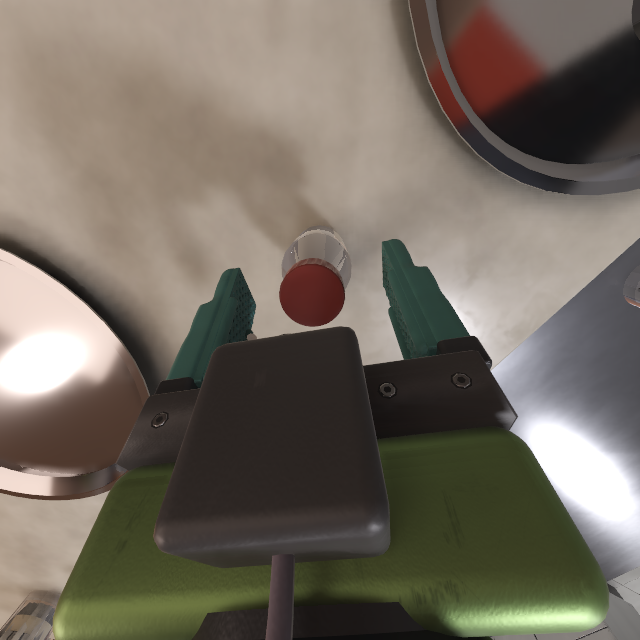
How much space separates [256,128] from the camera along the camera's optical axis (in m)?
0.227

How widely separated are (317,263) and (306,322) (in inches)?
1.17

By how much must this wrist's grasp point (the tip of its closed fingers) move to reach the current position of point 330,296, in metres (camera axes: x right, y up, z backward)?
(0.009, -0.014, 0.024)

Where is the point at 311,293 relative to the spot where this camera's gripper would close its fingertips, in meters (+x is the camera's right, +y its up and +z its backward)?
(-0.001, -0.012, 0.024)

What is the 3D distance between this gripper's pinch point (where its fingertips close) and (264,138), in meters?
0.153

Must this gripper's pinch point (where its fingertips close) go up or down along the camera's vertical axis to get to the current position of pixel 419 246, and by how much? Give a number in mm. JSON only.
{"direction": "up", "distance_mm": 45}

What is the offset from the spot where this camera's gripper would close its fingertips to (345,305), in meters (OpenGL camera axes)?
(0.030, -0.010, -0.129)

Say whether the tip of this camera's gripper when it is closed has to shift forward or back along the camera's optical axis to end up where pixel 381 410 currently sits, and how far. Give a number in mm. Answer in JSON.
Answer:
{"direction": "back", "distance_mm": 92}

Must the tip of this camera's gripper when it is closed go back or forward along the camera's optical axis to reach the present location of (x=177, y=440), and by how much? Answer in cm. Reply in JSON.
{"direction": "back", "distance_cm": 8.8}

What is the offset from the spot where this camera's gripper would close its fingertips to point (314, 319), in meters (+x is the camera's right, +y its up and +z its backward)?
(0.001, -0.025, 0.019)

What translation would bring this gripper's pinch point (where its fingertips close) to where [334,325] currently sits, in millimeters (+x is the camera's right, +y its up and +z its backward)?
(19, -31, -138)

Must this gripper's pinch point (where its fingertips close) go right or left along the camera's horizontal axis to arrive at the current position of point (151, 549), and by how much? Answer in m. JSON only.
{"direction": "left", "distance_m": 0.028}

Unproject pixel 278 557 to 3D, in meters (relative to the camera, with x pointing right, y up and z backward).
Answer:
(-0.006, -0.033, -0.039)

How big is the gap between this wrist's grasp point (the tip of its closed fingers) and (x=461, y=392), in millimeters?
108

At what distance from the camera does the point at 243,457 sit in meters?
0.040

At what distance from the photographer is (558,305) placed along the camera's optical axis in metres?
0.280

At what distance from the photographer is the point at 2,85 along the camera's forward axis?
0.722ft

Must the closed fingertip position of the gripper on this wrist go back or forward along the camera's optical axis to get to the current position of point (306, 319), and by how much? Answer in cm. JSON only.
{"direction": "back", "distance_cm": 1.9}

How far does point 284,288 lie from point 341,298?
0.091 ft
